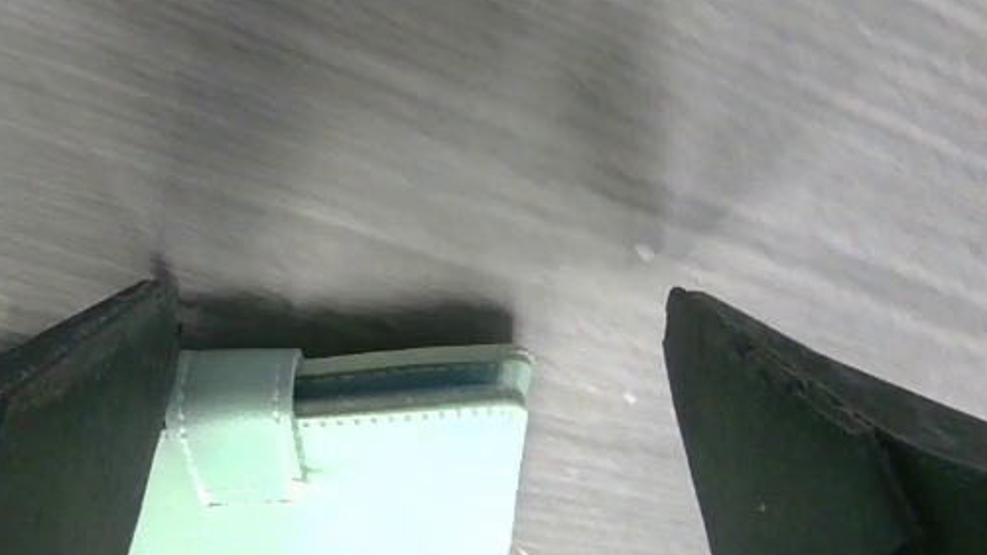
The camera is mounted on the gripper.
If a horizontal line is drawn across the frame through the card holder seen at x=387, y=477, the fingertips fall above it.
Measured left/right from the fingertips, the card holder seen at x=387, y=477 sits 0.6 cm to the left.
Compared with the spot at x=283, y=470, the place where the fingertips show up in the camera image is higher.
